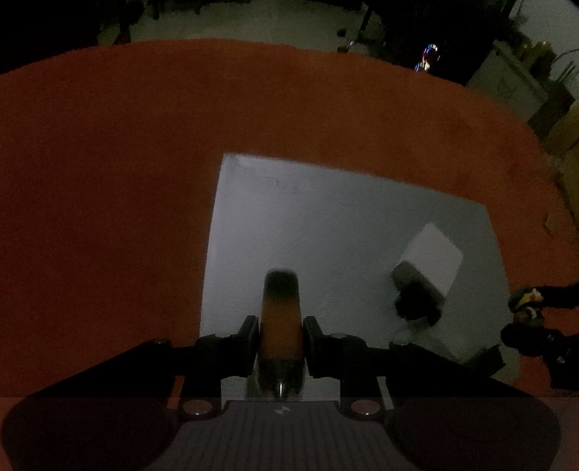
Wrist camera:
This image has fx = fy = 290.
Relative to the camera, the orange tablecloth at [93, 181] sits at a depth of 27.0 centimetres.
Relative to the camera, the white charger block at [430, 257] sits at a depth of 24.6 centimetres.
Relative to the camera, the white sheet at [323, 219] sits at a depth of 28.4 centimetres.
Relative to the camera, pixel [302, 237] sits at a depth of 27.1 centimetres.
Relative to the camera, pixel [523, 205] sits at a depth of 42.7 centimetres.
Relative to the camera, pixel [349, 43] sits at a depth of 148.5 centimetres.
